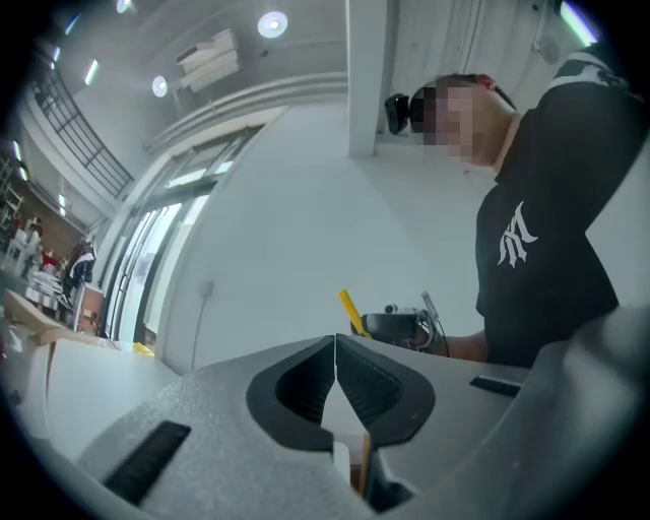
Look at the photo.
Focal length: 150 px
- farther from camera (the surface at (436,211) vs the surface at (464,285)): surface at (436,211)
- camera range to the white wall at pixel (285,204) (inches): 41
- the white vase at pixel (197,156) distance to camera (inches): Not visible
